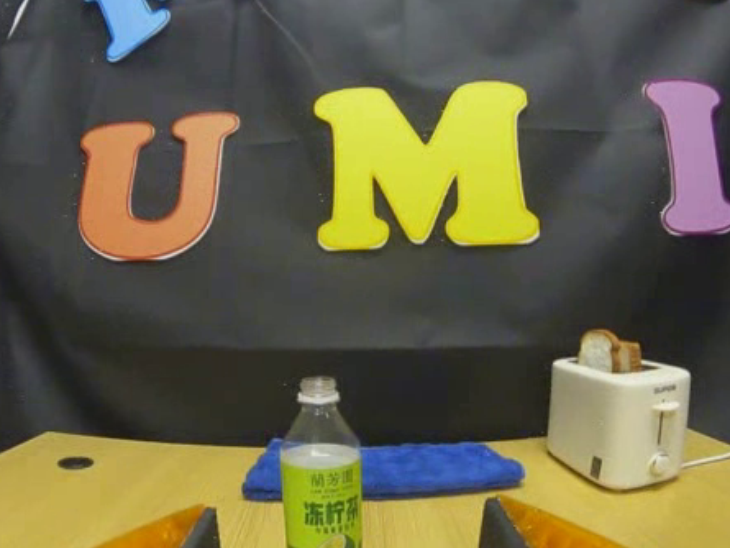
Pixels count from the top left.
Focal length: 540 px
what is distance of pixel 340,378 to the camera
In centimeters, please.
Around 73.2 cm.
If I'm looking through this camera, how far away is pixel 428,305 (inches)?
Around 28.8 in.
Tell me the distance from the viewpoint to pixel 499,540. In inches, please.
Around 4.8 in.
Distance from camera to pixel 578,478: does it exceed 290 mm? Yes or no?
Yes.
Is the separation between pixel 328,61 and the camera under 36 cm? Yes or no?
No.
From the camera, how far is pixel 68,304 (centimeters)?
Around 77.2 cm.
